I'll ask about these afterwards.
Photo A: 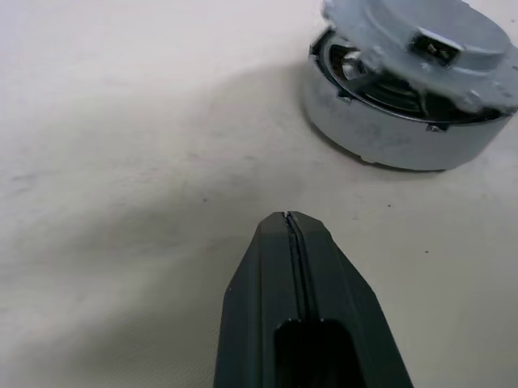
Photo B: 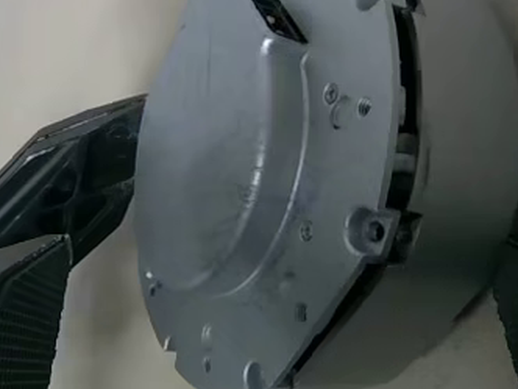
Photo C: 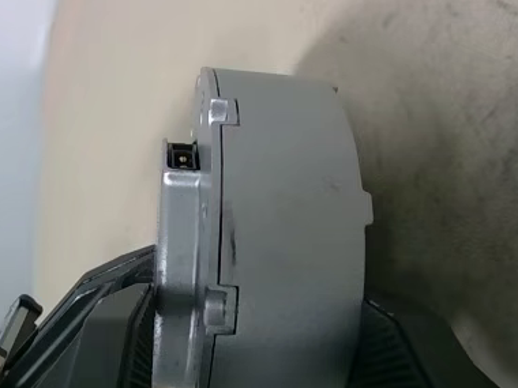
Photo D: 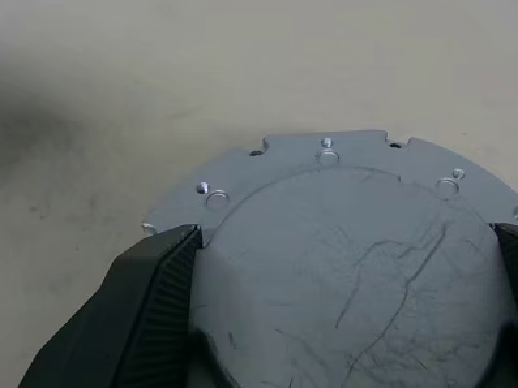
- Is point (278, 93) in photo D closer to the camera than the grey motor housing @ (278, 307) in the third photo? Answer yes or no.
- No.
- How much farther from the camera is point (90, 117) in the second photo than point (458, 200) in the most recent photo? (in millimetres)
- 52mm.
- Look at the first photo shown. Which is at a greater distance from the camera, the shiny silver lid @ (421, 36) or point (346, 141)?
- Point (346, 141).
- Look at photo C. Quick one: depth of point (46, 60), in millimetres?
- About 728mm.
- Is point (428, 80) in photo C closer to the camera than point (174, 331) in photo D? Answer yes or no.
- No.
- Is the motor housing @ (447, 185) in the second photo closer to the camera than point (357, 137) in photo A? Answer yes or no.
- Yes.
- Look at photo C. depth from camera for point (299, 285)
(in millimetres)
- About 84mm.
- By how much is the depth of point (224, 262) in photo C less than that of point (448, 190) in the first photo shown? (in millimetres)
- 44mm.
